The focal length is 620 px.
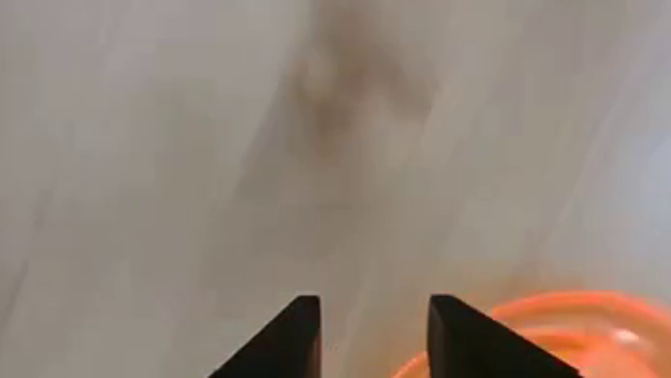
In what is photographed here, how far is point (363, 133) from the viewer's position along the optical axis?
0.18m

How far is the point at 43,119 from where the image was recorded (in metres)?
0.16

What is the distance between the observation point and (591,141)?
195mm

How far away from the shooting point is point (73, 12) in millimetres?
159

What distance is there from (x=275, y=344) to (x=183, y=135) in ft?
0.33

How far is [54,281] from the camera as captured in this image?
16.9 cm

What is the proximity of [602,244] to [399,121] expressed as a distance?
0.08 m

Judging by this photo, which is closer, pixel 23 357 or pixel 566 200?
pixel 23 357

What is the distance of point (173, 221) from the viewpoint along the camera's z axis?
0.17 m

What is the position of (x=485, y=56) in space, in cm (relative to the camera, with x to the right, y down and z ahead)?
(4.4, -3.8, 18.4)

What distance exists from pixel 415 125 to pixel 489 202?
3.4 cm

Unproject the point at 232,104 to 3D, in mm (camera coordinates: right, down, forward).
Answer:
(-28, -23, 171)

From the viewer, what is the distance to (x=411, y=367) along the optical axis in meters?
0.20

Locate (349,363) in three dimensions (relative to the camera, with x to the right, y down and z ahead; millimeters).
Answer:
(4, 54, 191)

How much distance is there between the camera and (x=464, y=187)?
18.9 cm

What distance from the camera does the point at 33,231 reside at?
0.543 ft

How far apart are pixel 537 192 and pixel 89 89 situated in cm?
13.5

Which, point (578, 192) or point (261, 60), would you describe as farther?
point (578, 192)

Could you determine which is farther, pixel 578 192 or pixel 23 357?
pixel 578 192

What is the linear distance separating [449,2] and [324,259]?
3.23 inches
